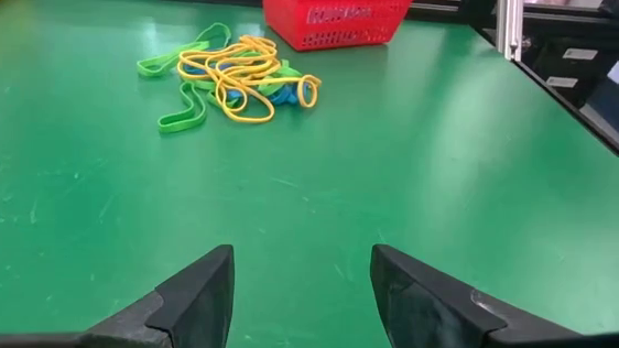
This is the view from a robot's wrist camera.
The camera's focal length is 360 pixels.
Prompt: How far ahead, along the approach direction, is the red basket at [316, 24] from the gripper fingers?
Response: 12.2in

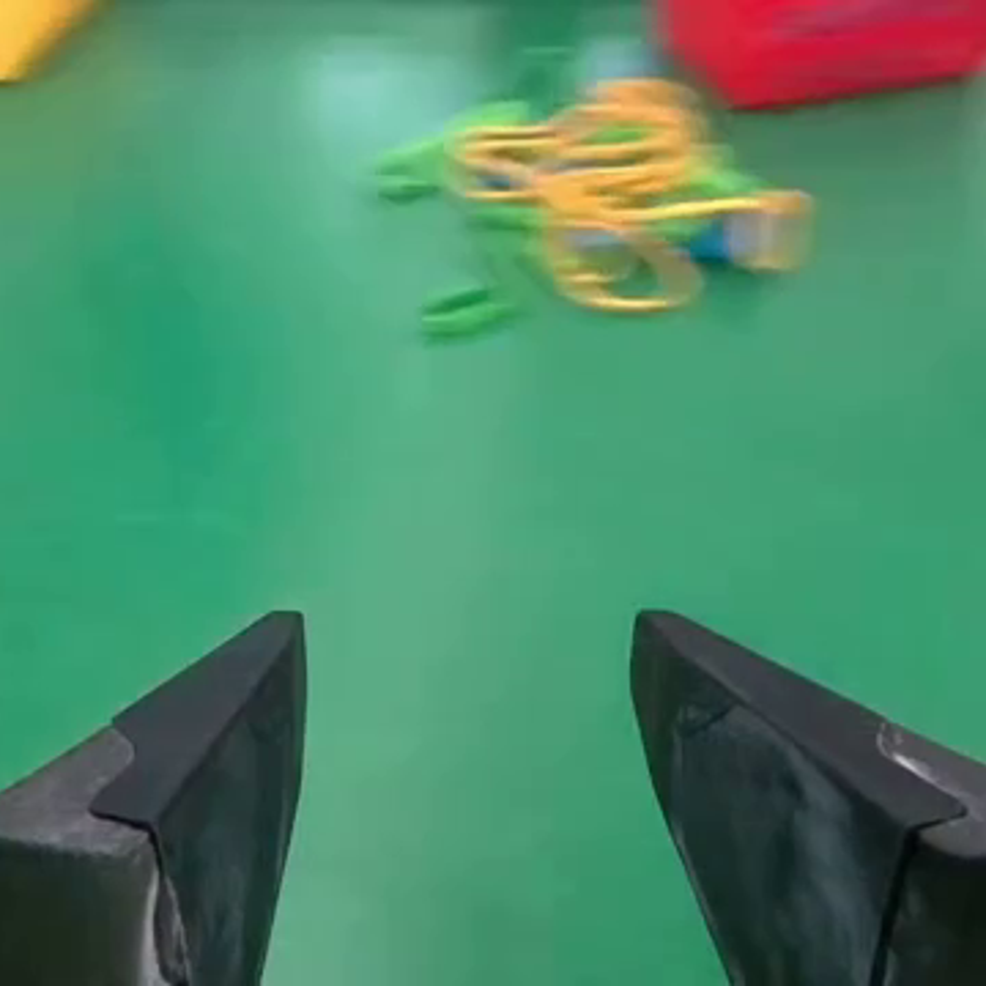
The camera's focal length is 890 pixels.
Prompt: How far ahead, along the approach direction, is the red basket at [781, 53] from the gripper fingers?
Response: 12.0in

